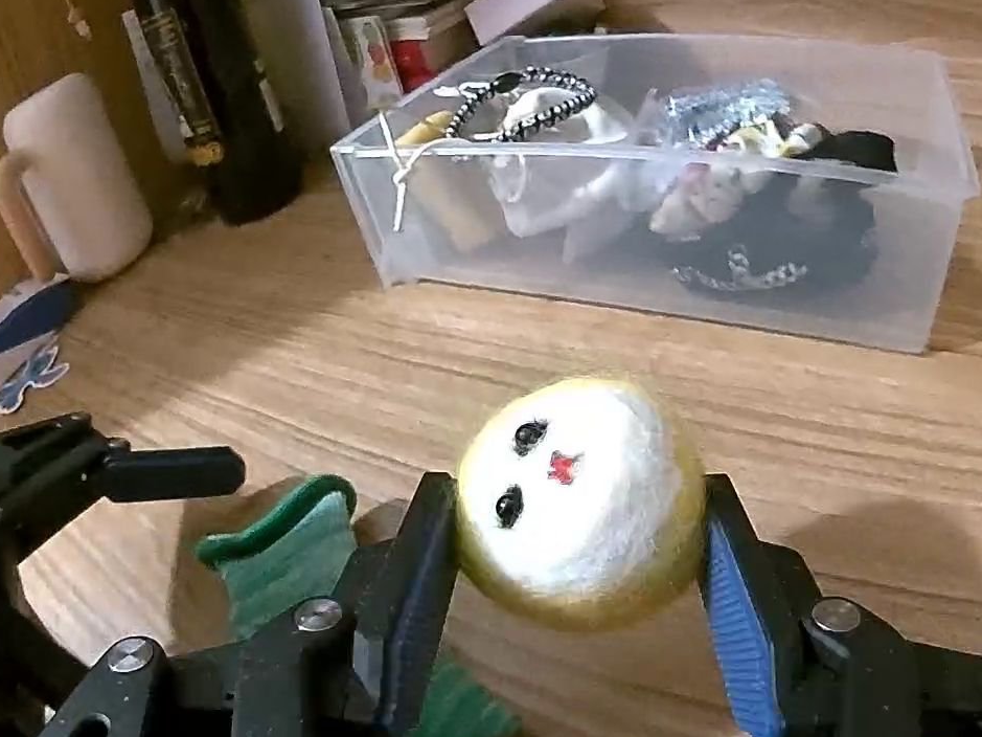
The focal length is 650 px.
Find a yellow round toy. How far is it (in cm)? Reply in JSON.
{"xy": [579, 490], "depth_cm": 9.7}
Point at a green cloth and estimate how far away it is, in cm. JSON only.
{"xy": [295, 551], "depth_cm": 17.5}
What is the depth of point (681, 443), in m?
0.108
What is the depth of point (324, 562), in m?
0.171
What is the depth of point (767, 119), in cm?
21.2
